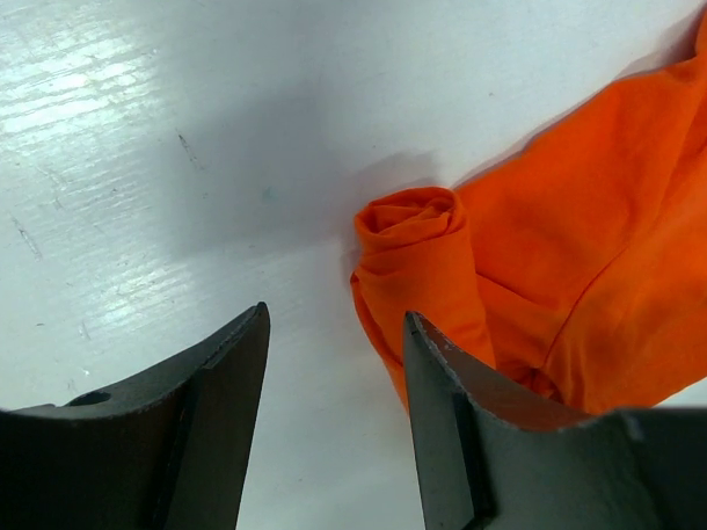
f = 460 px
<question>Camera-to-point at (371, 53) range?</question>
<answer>6.7 in.</answer>
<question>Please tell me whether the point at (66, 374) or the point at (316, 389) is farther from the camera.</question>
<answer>The point at (316, 389).</answer>
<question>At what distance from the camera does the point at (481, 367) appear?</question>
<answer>3.8 in.</answer>
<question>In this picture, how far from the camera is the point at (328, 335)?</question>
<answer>8.4 in.</answer>
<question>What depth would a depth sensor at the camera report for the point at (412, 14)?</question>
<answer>6.6 in.</answer>
